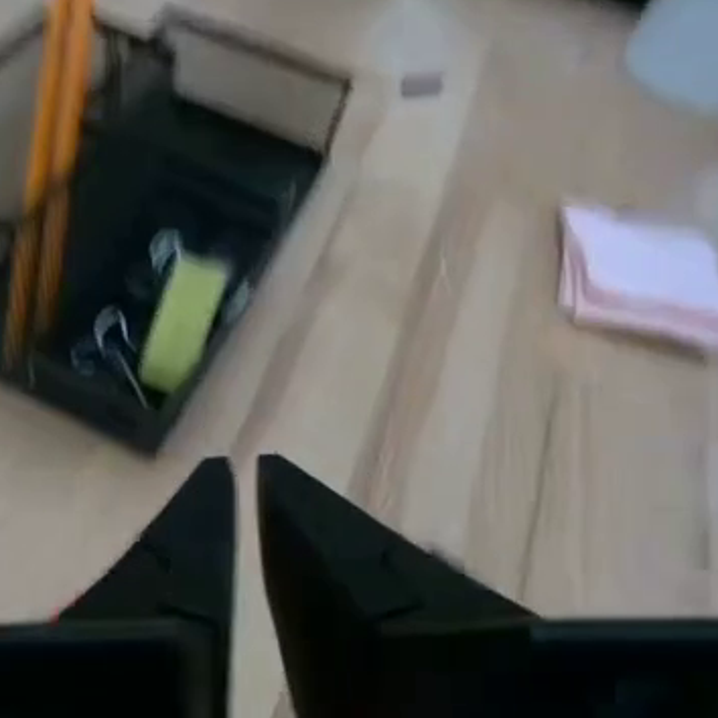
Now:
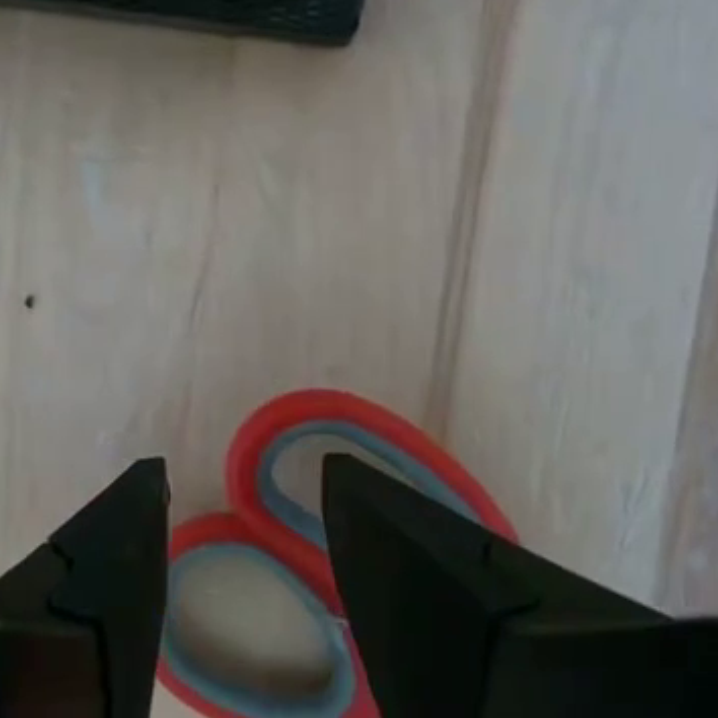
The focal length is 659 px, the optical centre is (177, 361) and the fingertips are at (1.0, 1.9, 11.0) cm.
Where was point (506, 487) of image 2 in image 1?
out of view
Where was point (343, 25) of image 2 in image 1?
[154, 442]
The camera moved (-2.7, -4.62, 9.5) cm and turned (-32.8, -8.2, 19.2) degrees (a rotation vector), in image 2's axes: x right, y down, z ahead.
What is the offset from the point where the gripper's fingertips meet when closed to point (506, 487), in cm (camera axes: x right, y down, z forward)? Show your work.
In image 1: out of view, so can't triangulate
Estimated depth: about 13.1 cm
Right of the camera = (x - centre x) * depth / focal length = (506 - 177) * 13.1 / 659 = 6.5 cm
Down from the camera = (y - centre y) * depth / focal length = (487 - 361) * 13.1 / 659 = 2.5 cm
From the fingertips = (right, down, depth) - fingertips = (6.5, 2.5, 13.1) - (1.0, 1.9, 11.0) = (5.5, 0.6, 2.1) cm
Would closing now pinch that exact spot? no
